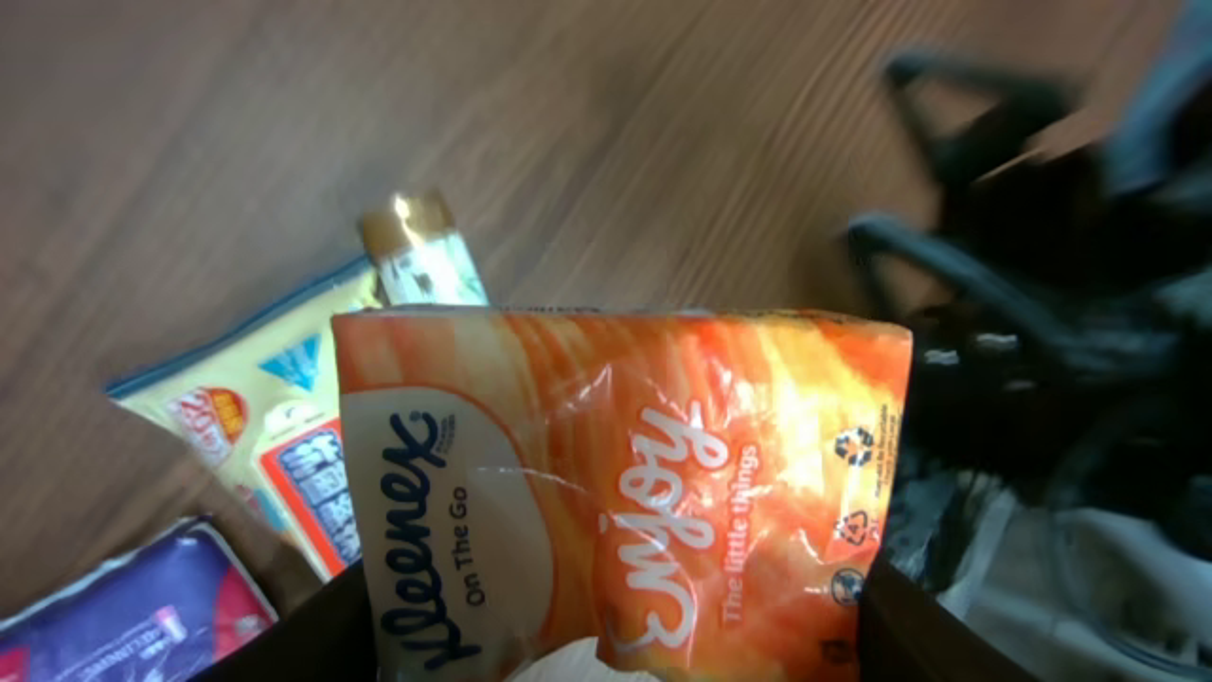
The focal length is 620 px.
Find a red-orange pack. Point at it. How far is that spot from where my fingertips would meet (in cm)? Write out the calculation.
Where the fingertips would meet: at (601, 560), depth ~ 9.5 cm
Red-orange pack: at (620, 466), depth ~ 6.4 cm
Forward = object depth - fingertip depth = 6.4 - 9.5 = -3.1 cm
Right of the fingertips ~ 0.2 cm
Down from the fingertips ~ -2.1 cm
Distance = sqrt(forward**2 + right**2 + down**2) = sqrt((-3.1)**2 + 0.2**2 + (-2.1)**2) = 3.7 cm
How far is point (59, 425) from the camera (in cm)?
30.4
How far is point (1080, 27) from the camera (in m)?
0.551
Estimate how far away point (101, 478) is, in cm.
31.0
